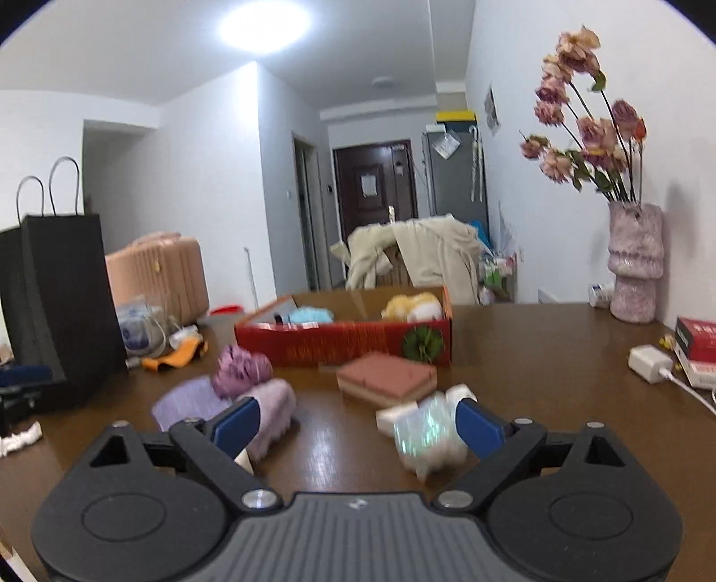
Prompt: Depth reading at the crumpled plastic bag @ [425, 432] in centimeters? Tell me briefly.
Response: I'd estimate 23.2 cm.

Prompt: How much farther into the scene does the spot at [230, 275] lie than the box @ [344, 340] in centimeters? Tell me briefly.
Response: I'd say 258.2 cm.

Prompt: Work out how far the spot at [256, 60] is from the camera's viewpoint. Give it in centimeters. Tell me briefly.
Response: Approximately 227.8 cm.

